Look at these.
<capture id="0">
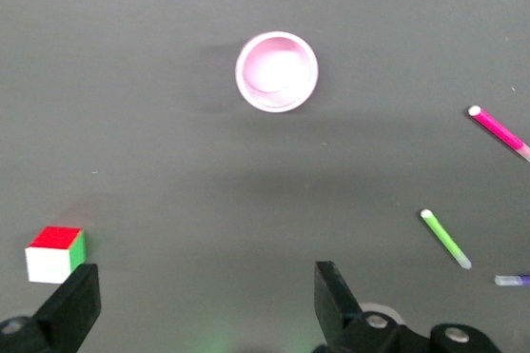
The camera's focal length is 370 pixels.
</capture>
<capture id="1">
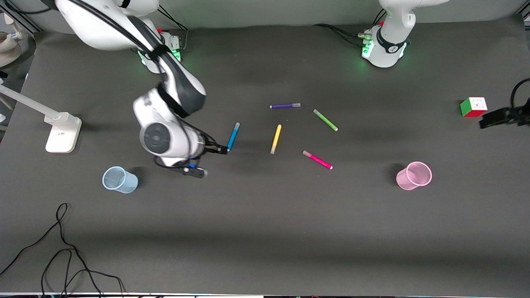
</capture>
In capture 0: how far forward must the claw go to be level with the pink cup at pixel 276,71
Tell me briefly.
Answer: 13.7 inches more.
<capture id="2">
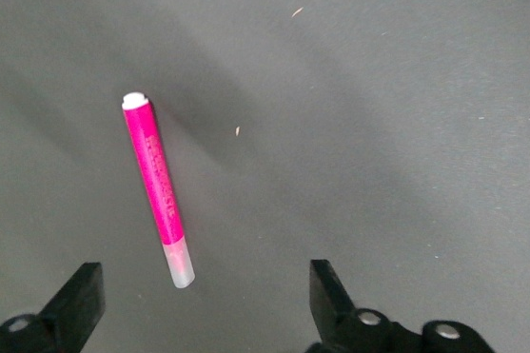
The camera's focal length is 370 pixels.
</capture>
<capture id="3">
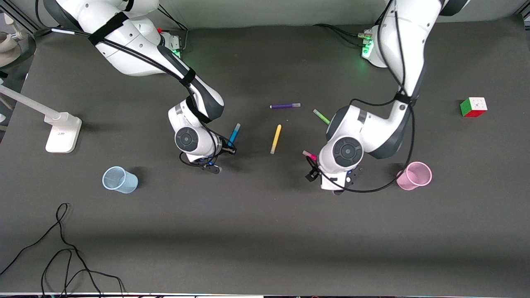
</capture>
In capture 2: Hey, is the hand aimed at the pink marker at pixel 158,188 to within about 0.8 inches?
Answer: no
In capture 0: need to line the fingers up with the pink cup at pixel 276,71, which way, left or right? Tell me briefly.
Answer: Right, judging by the image.
